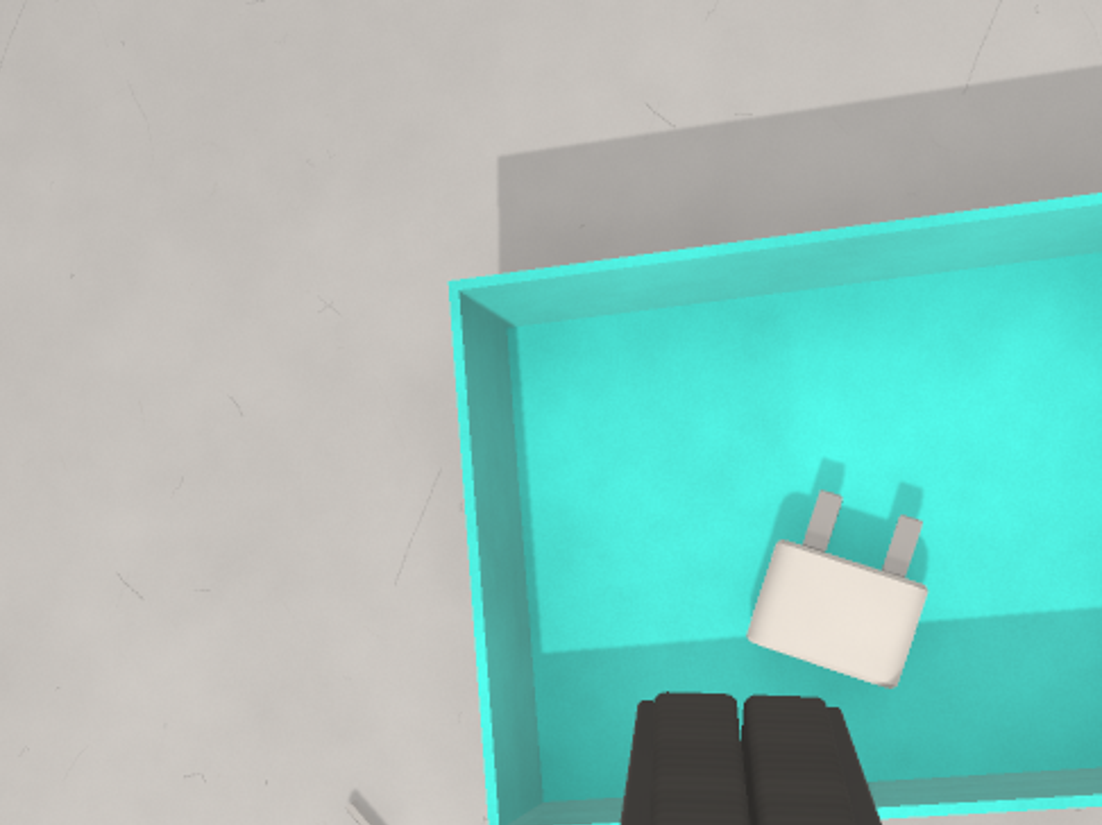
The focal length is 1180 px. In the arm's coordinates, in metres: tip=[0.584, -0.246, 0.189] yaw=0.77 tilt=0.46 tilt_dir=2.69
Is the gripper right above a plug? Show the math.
Plug: pixel (840, 601)
Going straight down, the gripper lands at: (804, 670)
Offset right in the image ≈ 0.009 m
Offset up in the image ≈ 0.019 m
Image right, in the arm's axes = (cos(yaw), sin(yaw)) = (cos(0.77), sin(0.77)) = (0.718, 0.696)
Image up, in the arm's axes = (-sin(yaw), cos(yaw)) = (-0.696, 0.718)
Move = offset right × image right + offset up × image up = 0.009 × (0.718, 0.696) + 0.019 × (-0.696, 0.718) = (-0.007, 0.020) m
Goal = tip + move = (0.584, -0.246) + (-0.007, 0.020) = (0.577, -0.226) m
Length of the move = √((-0.007)² + 0.020²) = 0.021 m
Lined up (within 0.02 m)? 0.021 ≥ 0.02, so no
